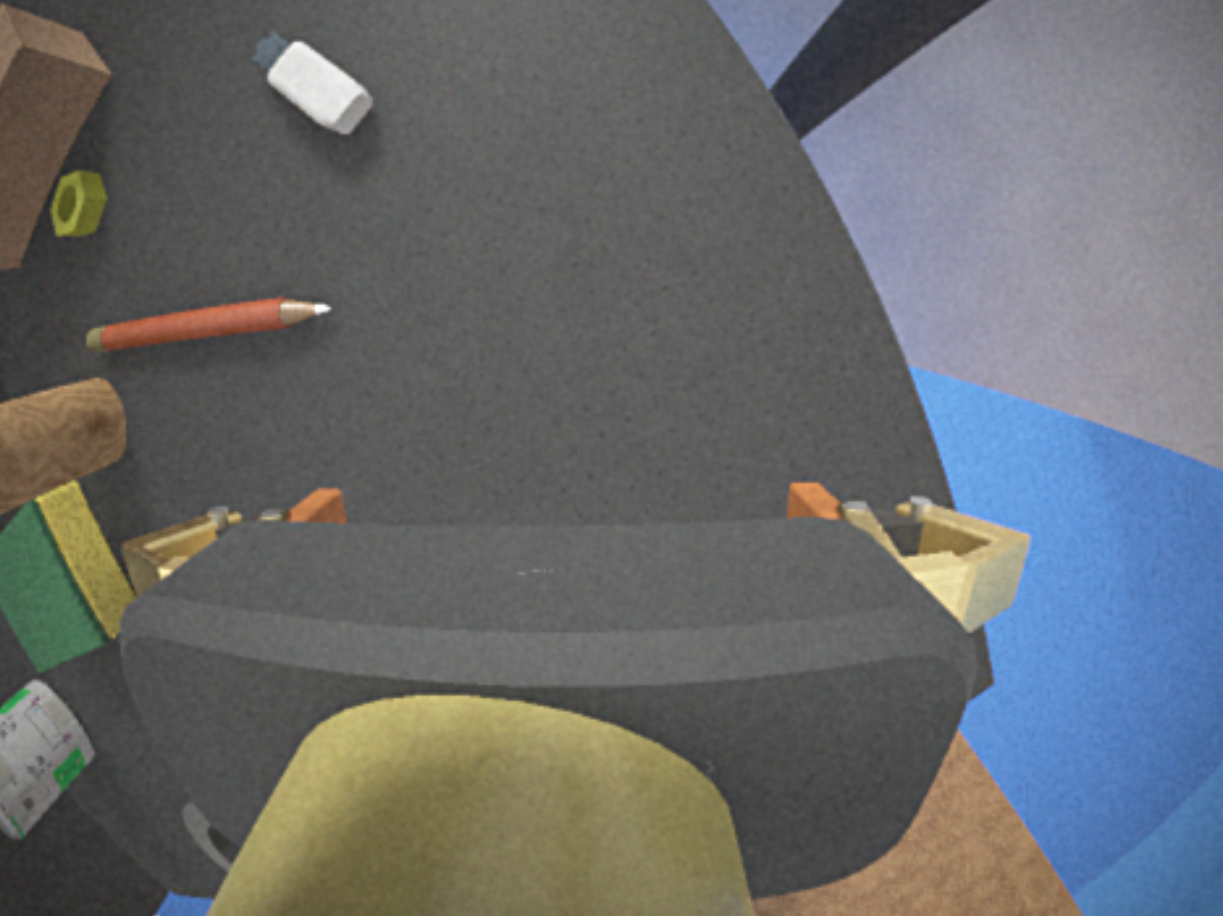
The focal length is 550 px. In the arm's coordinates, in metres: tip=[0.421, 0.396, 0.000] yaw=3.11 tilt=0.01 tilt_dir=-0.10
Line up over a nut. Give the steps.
Nut: pixel (87, 203)
Spot straight below the gripper: (575, 450)
Error right in the picture: about -0.200 m
Error up in the picture: about 0.107 m
Picture right, in the arm's axes = (cos(yaw), sin(yaw)) = (cos(3.11), sin(3.11)) = (-1.000, 0.032)
Picture up, in the arm's axes = (-sin(yaw), cos(yaw)) = (-0.032, -1.000)
Move = error right * picture right + error up * picture up = -0.200 * (-1.000, 0.032) + 0.107 * (-0.032, -1.000) = (0.197, -0.113) m
New position = tip + move = (0.421, 0.396) + (0.197, -0.113) = (0.618, 0.283) m
Length of the move = sqrt(0.197^2 + (-0.113)^2) = 0.227 m
Already lined up (within 0.02 m)? 0.227 >= 0.02, so no
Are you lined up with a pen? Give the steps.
Pen: pixel (203, 324)
Spot straight below the gripper: (575, 450)
Error right in the picture: about -0.129 m
Error up in the picture: about 0.048 m
Picture right, in the arm's axes = (cos(yaw), sin(yaw)) = (cos(3.11), sin(3.11)) = (-1.000, 0.032)
Picture up, in the arm's axes = (-sin(yaw), cos(yaw)) = (-0.032, -1.000)
Move = error right * picture right + error up * picture up = -0.129 * (-1.000, 0.032) + 0.048 * (-0.032, -1.000) = (0.127, -0.052) m
New position = tip + move = (0.421, 0.396) + (0.127, -0.052) = (0.548, 0.344) m
Length of the move = sqrt(0.127^2 + (-0.052)^2) = 0.137 m
Lined up (within 0.02 m)? 0.137 >= 0.02, so no
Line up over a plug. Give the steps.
Plug: pixel (313, 82)
Spot straight below the gripper: (575, 450)
Error right in the picture: about -0.080 m
Error up in the picture: about 0.122 m
Picture right, in the arm's axes = (cos(yaw), sin(yaw)) = (cos(3.11), sin(3.11)) = (-1.000, 0.032)
Picture up, in the arm's axes = (-sin(yaw), cos(yaw)) = (-0.032, -1.000)
Move = error right * picture right + error up * picture up = -0.080 * (-1.000, 0.032) + 0.122 * (-0.032, -1.000) = (0.076, -0.125) m
New position = tip + move = (0.421, 0.396) + (0.076, -0.125) = (0.497, 0.271) m
Length of the move = sqrt(0.076^2 + (-0.125)^2) = 0.146 m
Already lined up (within 0.02 m)? 0.146 >= 0.02, so no
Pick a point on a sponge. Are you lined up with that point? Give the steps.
Sponge: pixel (56, 578)
Spot straight below the gripper: (575, 450)
Error right in the picture: about -0.241 m
Error up in the picture: about -0.052 m
Picture right, in the arm's axes = (cos(yaw), sin(yaw)) = (cos(3.11), sin(3.11)) = (-1.000, 0.032)
Picture up, in the arm's axes = (-sin(yaw), cos(yaw)) = (-0.032, -1.000)
Move = error right * picture right + error up * picture up = -0.241 * (-1.000, 0.032) + (-0.052) * (-0.032, -1.000) = (0.243, 0.044) m
New position = tip + move = (0.421, 0.396) + (0.243, 0.044) = (0.664, 0.440) m
Length of the move = sqrt(0.243^2 + 0.044^2) = 0.247 m
Lined up (within 0.02 m)? 0.247 >= 0.02, so no
